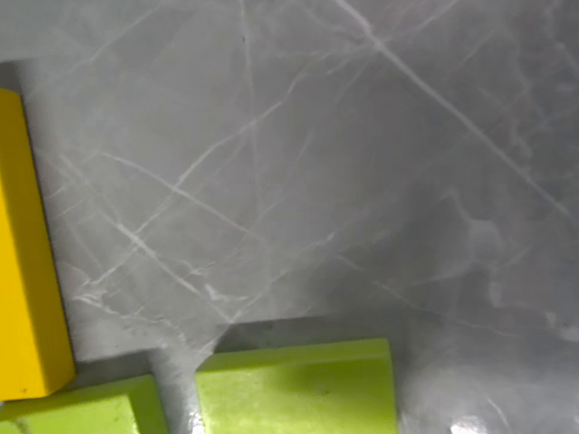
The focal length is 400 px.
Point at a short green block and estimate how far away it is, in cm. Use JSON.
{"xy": [303, 402], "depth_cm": 11.9}
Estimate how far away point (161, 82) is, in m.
0.126
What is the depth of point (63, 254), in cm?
13.7
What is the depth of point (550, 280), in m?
0.125
